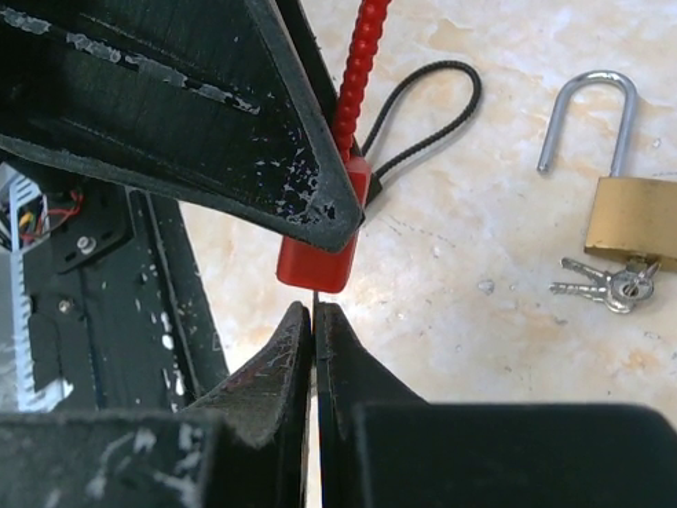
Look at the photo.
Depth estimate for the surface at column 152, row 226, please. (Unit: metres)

0.428 metres

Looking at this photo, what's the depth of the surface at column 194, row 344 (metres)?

0.374 metres

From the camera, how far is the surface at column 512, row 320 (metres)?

0.296 metres

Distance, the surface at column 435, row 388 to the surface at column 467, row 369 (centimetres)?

2.0 centimetres

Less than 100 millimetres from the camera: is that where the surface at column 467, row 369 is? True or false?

False

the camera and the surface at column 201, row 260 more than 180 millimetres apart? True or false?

True

